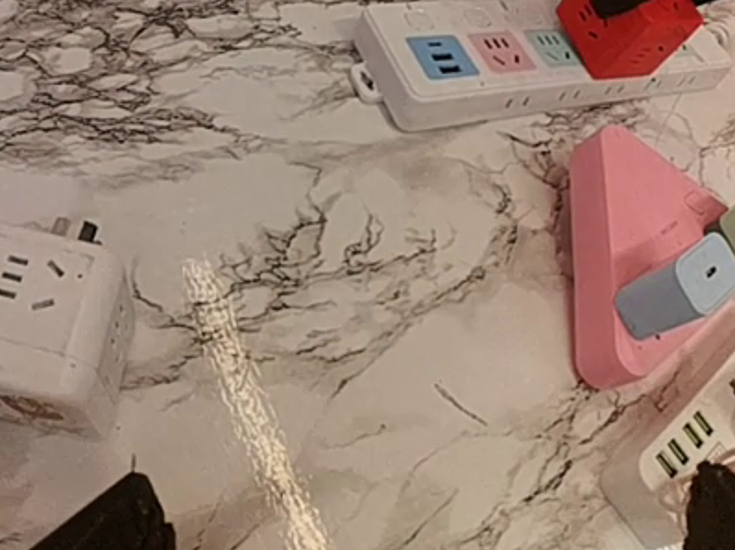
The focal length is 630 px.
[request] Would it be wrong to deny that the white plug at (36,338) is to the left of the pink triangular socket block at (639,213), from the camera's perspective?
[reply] Yes
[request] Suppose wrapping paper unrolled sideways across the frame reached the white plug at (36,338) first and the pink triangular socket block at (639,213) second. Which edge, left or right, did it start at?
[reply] Left
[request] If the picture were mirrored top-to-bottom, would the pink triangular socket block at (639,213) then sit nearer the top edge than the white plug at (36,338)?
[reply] No
